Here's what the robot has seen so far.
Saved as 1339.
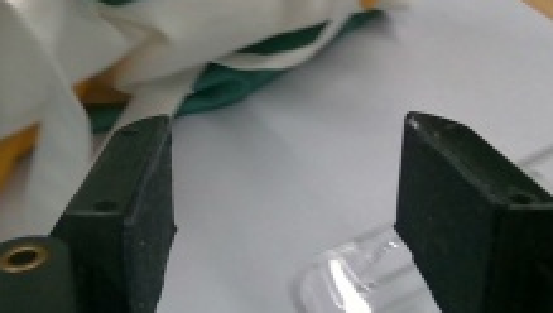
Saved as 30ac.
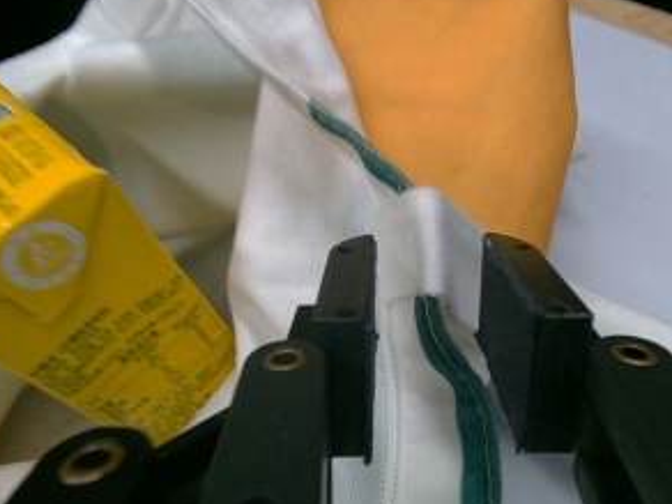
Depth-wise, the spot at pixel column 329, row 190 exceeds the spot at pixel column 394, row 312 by 4.2 cm.
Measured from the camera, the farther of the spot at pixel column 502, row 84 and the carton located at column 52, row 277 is the spot at pixel column 502, row 84.
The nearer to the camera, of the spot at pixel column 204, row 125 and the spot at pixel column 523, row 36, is the spot at pixel column 523, row 36.
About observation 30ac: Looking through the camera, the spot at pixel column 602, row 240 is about 18.9 cm away.
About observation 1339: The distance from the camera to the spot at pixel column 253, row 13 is 25.5 cm.
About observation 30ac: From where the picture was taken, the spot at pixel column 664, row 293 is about 17.0 cm away.
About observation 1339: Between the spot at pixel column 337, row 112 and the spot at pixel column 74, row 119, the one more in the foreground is the spot at pixel column 74, row 119.
